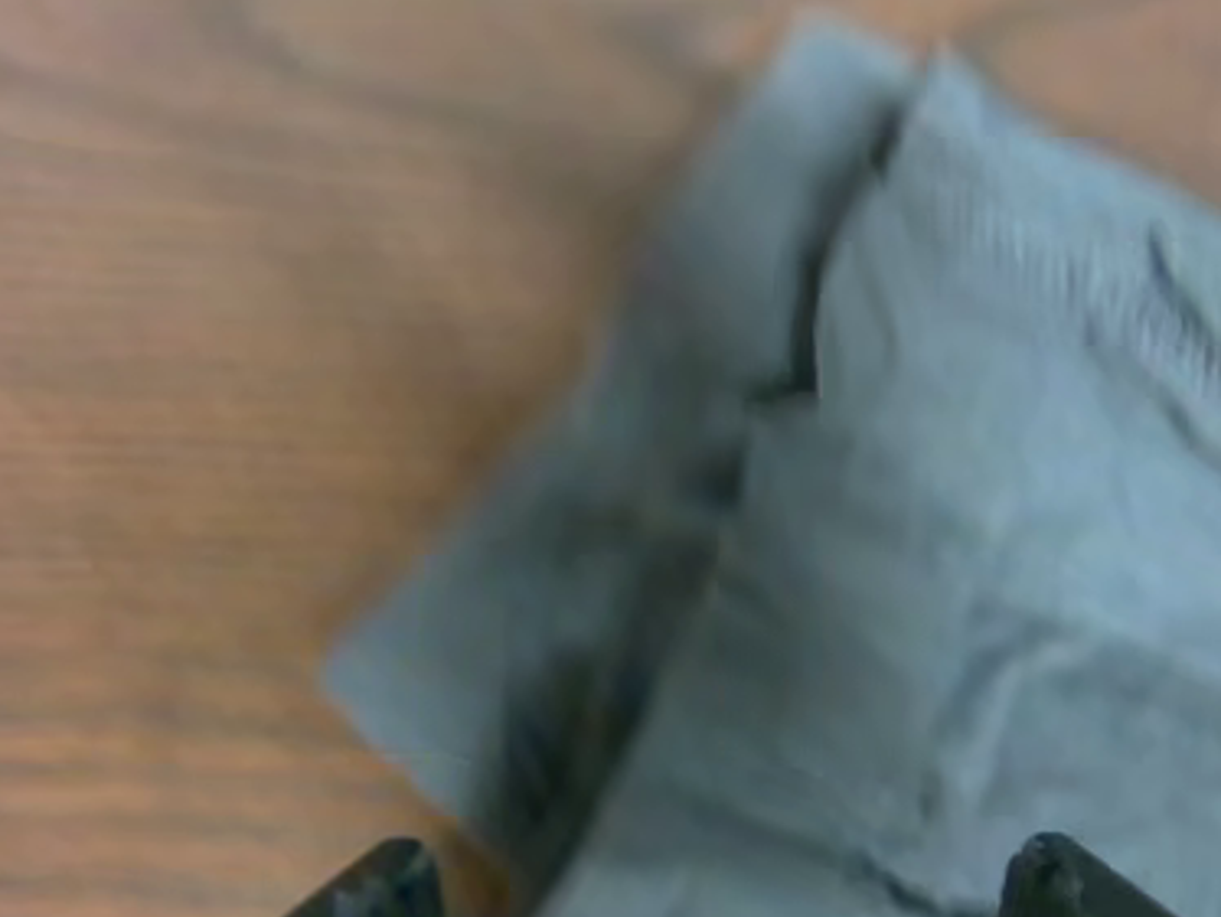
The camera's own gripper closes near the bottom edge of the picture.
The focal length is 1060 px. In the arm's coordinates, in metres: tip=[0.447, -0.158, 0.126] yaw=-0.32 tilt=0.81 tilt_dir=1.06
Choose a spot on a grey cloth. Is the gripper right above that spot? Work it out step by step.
Grey cloth: pixel (1056, 527)
Where the gripper would land: (594, 887)
Offset right in the picture ≈ 0.110 m
Offset up in the picture ≈ 0.085 m
Picture right, in the arm's axes = (cos(yaw), sin(yaw)) = (cos(-0.32), sin(-0.32)) = (0.949, -0.315)
Picture up, in the arm's axes = (-sin(yaw), cos(yaw)) = (0.315, 0.949)
Move = offset right × picture right + offset up × picture up = 0.110 × (0.949, -0.315) + 0.085 × (0.315, 0.949) = (0.131, 0.046) m
Target = tip + move = (0.447, -0.158) + (0.131, 0.046) = (0.578, -0.112) m
Length of the move = √(0.131² + 0.046²) = 0.139 m
Lined up (within 0.02 m)? 0.139 ≥ 0.02, so no
